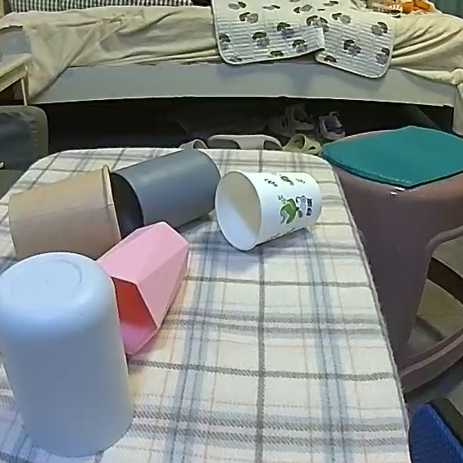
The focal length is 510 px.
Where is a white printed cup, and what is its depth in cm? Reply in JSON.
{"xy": [273, 206], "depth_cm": 42.7}
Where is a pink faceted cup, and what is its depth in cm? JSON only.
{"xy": [147, 279], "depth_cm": 33.1}
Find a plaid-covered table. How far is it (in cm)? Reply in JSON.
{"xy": [242, 438], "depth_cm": 28.3}
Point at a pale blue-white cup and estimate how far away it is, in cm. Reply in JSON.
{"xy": [61, 351], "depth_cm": 23.4}
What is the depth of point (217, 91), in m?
1.837
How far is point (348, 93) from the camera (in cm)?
180.9
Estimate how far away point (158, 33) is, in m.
1.759
